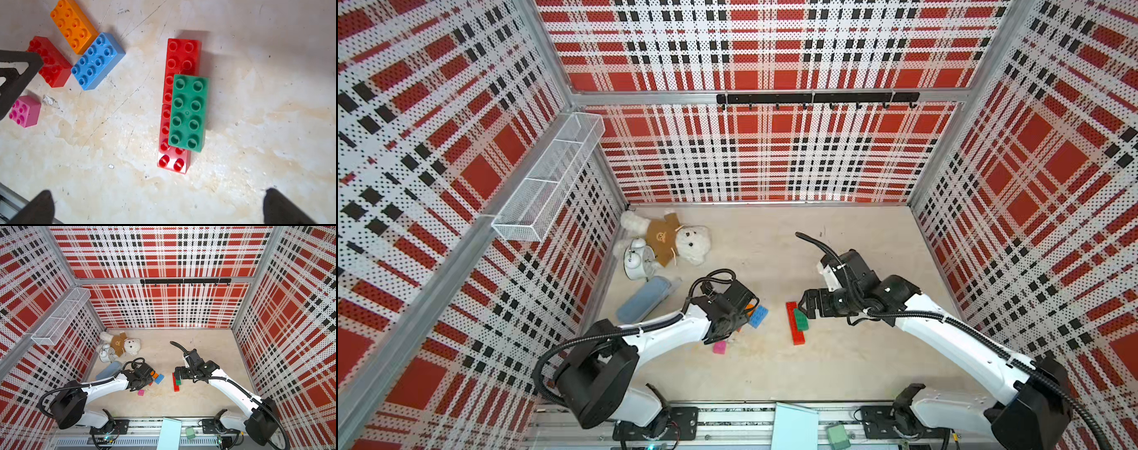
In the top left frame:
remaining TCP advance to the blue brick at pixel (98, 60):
176 millimetres.
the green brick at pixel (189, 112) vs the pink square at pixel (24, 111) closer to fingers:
The green brick.
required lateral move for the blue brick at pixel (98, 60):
Left.
